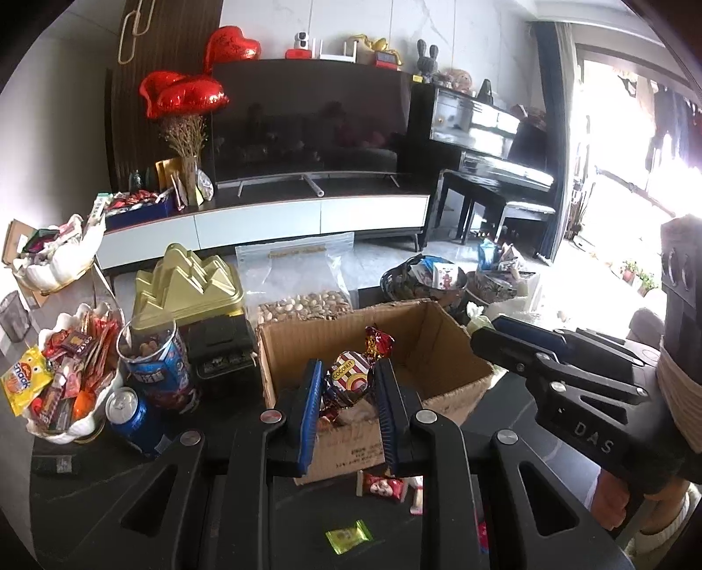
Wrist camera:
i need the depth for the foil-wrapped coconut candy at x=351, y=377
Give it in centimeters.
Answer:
12
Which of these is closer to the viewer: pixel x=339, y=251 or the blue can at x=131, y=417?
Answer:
blue can at x=131, y=417
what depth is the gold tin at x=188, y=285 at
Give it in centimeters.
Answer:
36
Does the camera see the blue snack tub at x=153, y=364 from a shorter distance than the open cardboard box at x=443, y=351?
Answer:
Yes.
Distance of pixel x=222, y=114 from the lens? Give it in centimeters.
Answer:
105
